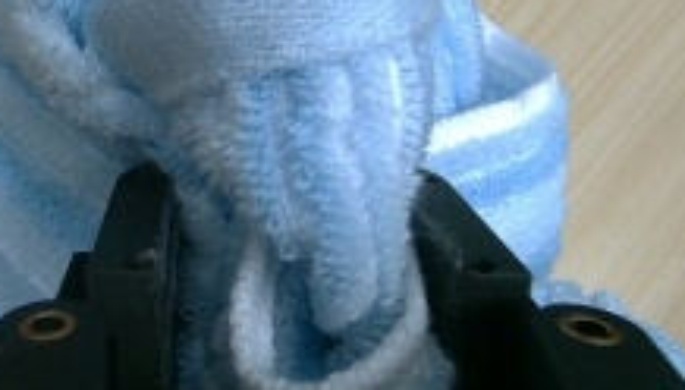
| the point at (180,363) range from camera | 92mm |
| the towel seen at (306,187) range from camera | 80mm |
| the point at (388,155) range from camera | 83mm |
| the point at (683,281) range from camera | 318mm |
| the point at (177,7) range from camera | 79mm |
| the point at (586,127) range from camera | 319mm |
